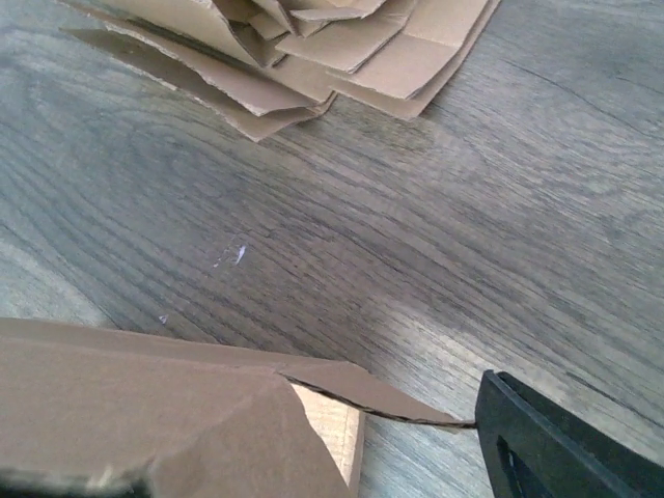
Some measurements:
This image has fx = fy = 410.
pixel (260, 52)-pixel (653, 287) closer to camera = pixel (653, 287)
pixel (39, 319) / pixel (653, 287) distance (mm) = 366
pixel (431, 196) range from camera (mm) = 233
sensor-to-pixel (510, 450) distance (mm) = 80
depth reading for pixel (519, 434) (mm) = 75
d(pixel (620, 241), pixel (260, 52)) (mm) = 234
pixel (39, 319) range from camera (mm) = 273
pixel (620, 241) depth (from camera) (mm) = 206
